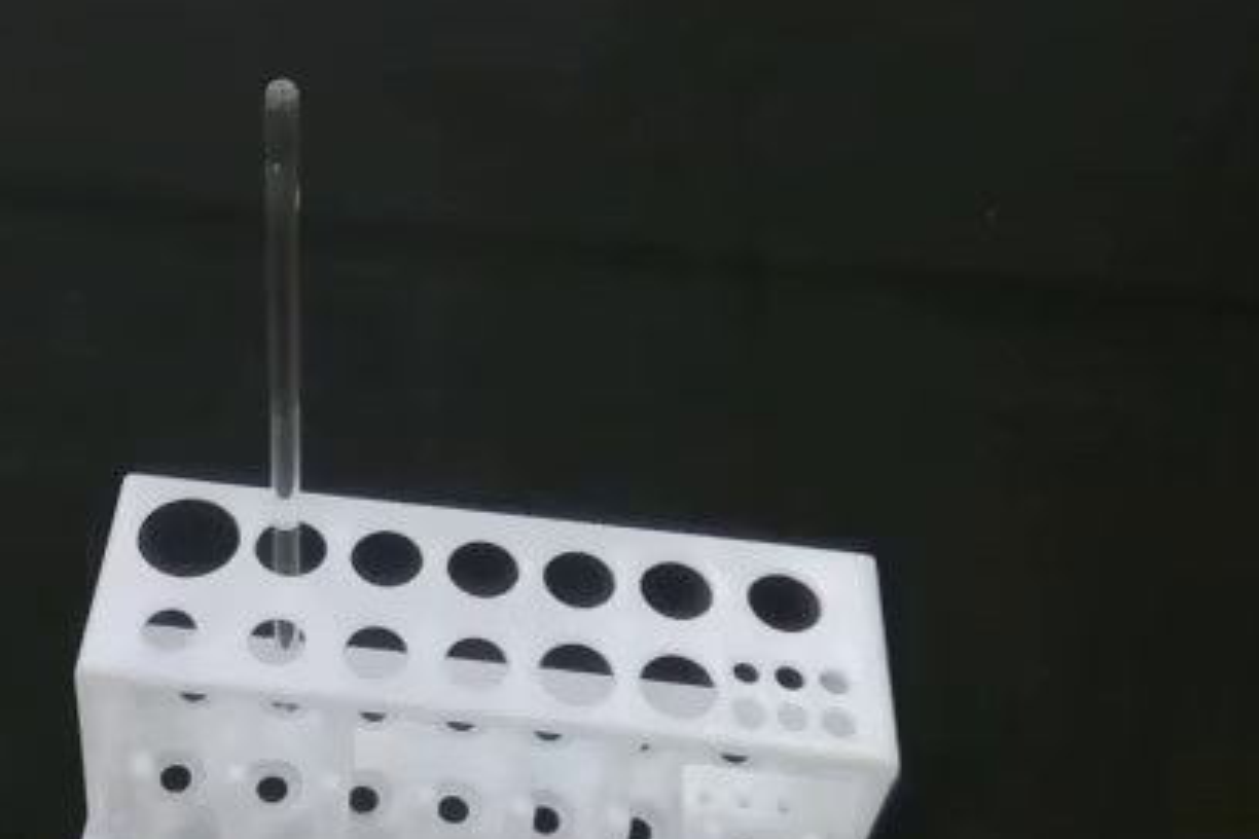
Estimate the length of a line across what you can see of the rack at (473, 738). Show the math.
Physical size ≈ 22.6 cm
Edges: (77, 694), (890, 783)
Size in pixels = √((890 − 77)² + (783 − 694)²) = 818 px
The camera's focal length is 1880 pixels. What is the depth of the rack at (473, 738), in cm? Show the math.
Distance from the camera = focal length × physical size ÷ size in pixels = 1880 × 22.6 ÷ 818 = 51.9 cm
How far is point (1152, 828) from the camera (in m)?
0.608
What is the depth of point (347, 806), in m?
0.563
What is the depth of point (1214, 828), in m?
0.610
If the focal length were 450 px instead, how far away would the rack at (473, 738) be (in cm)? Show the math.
Distance from the camera = focal length × physical size ÷ size in pixels = 450 × 22.6 ÷ 818 = 12.4 cm
